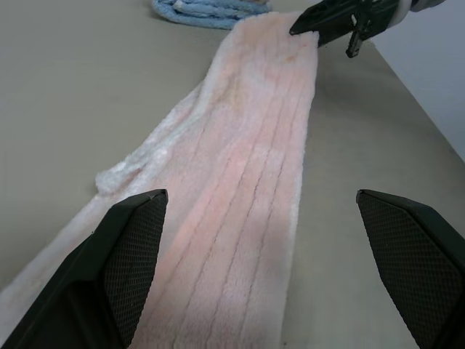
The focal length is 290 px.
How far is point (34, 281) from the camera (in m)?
0.121
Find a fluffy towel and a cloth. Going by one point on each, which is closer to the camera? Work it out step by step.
Fluffy towel: pixel (225, 153), depth ≈ 19.0 cm
Cloth: pixel (211, 14), depth ≈ 40.1 cm
Comparison: 19.0 < 40.1
Closer to the camera: fluffy towel
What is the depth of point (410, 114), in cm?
30.3
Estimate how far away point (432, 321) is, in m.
0.064
